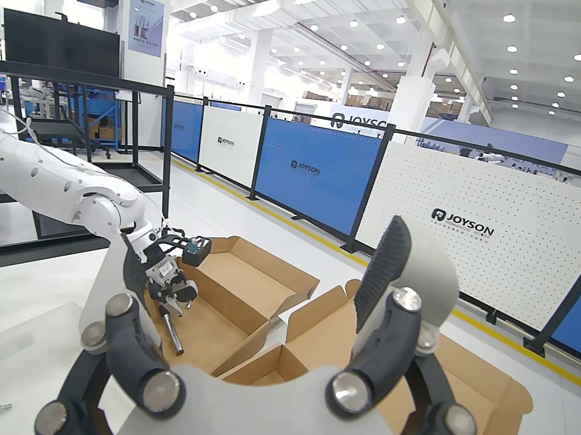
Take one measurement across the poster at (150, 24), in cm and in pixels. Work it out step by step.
Actual size ≈ 33.0 cm
Endpoints: (129, 23), (163, 25)
Size in pixels = sqrt((163 - 129)^2 + (25 - 23)^2) = 34 px
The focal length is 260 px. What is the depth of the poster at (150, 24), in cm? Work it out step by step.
Depth = focal length * actual size / size in pixels = 260 * 33.0 / 34 = 252.4 cm
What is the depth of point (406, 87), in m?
3.72
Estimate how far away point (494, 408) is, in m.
0.36
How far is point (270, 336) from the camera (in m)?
0.54
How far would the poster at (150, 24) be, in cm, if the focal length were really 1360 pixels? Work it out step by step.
Depth = focal length * actual size / size in pixels = 1360 * 33.0 / 34 = 1320.0 cm
